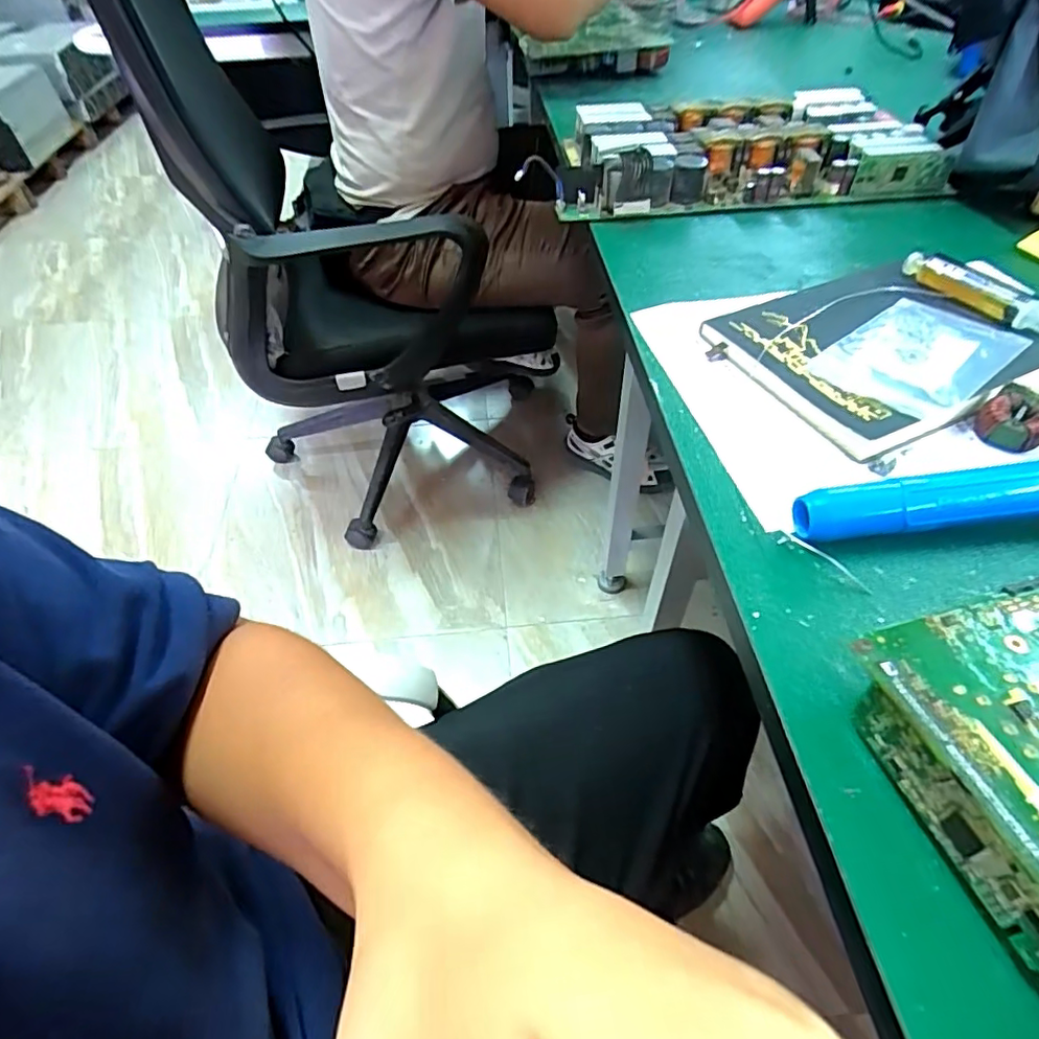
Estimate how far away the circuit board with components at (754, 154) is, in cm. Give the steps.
Endpoints: (557, 182), (952, 156)
True size ≈ 39.2 cm
Size in the image = √((952 - 557)² + (182 - 156)²) = 396 px
Focal length ≈ 600 px
Distance from the camera = focal length · true size / size in the image = 600 · 39.2 / 396 = 59.4 cm
